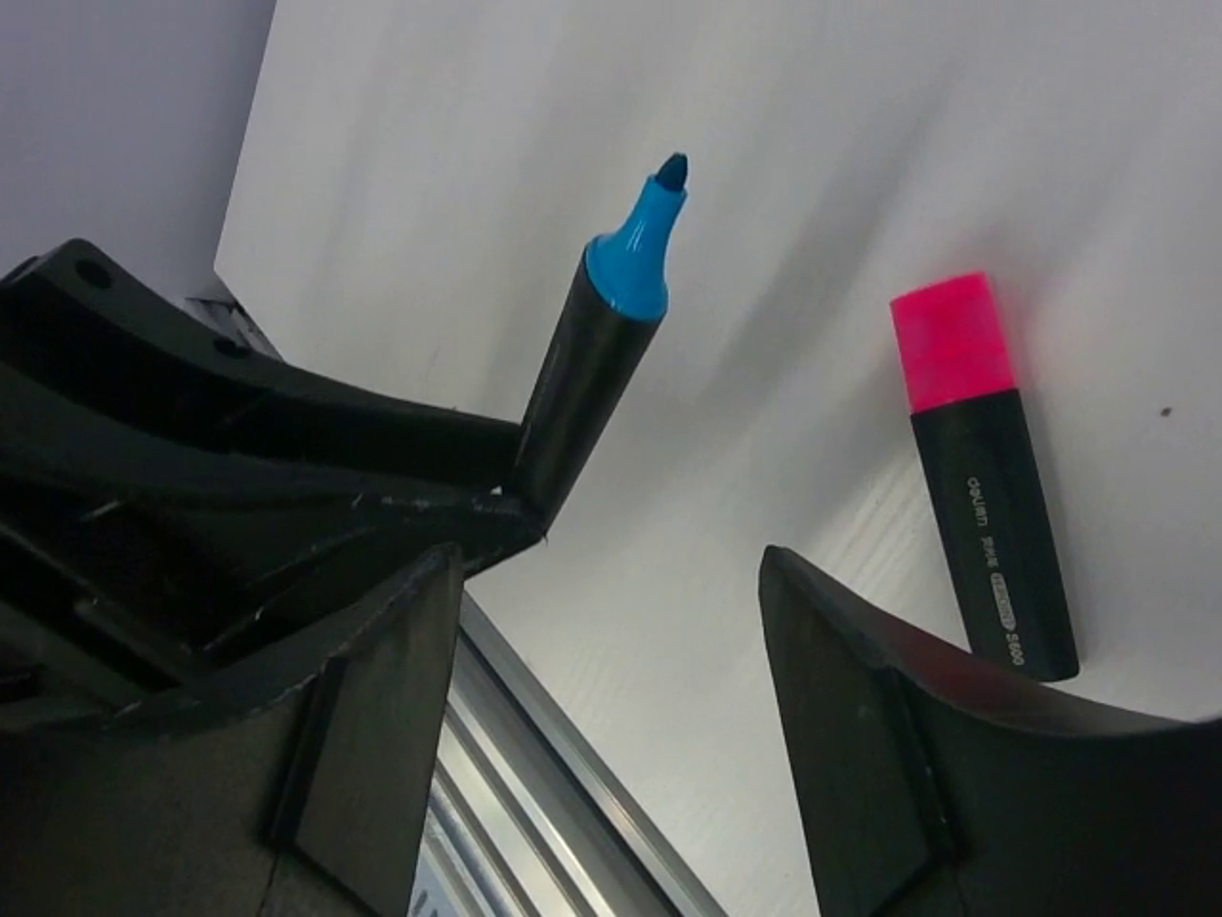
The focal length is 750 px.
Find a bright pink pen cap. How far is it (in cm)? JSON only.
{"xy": [948, 325], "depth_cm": 19.3}
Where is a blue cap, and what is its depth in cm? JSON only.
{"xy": [625, 258], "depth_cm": 14.1}
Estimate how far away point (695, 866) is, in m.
0.27
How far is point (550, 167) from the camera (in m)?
0.31
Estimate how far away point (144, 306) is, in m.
0.18
